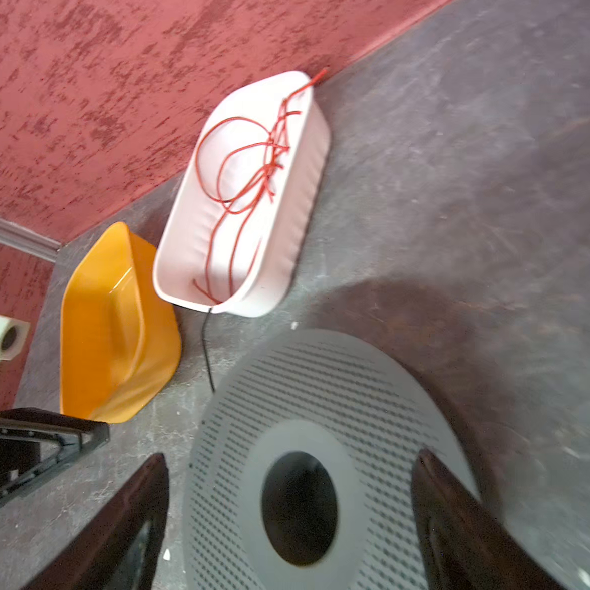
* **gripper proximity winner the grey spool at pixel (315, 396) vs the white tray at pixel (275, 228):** the grey spool
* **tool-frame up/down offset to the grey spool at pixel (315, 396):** 70 mm down
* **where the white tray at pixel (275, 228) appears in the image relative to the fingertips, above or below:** above
